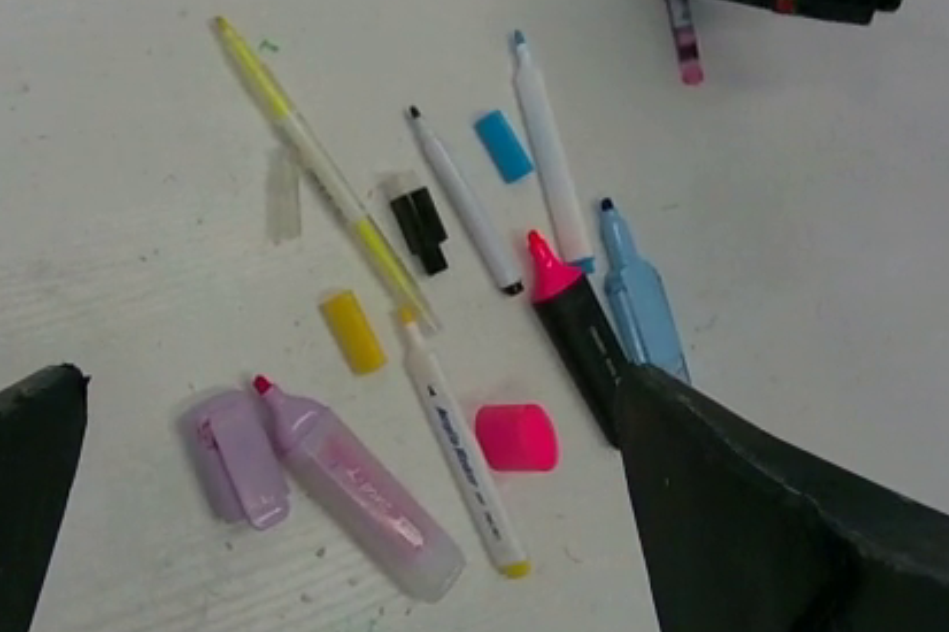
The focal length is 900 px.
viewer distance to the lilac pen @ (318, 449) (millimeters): 306
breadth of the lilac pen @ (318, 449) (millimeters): 24
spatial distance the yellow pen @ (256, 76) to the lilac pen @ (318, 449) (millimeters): 137
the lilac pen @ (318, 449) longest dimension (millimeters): 103
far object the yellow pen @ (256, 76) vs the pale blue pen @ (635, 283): pale blue pen
